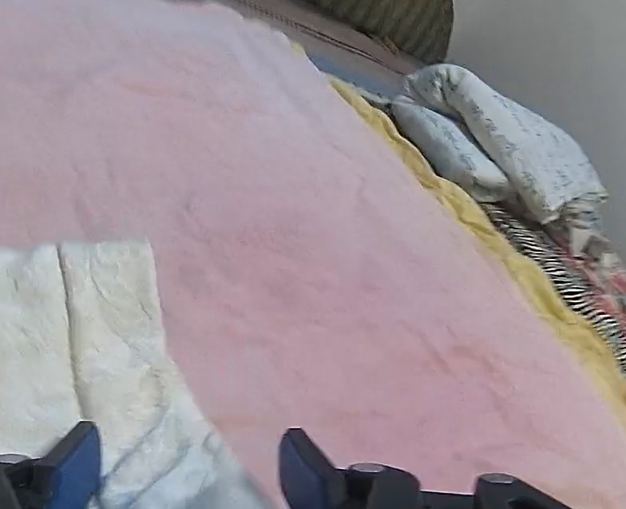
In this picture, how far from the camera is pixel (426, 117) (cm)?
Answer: ~99.0 centimetres.
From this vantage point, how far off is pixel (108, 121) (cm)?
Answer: ~37.0 centimetres.
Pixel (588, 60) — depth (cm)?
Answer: ~197.5 centimetres.
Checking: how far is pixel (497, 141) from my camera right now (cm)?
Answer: ~94.5 centimetres.
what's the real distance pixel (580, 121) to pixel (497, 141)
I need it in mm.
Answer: ~1305 millimetres.
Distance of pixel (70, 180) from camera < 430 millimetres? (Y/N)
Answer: Y.
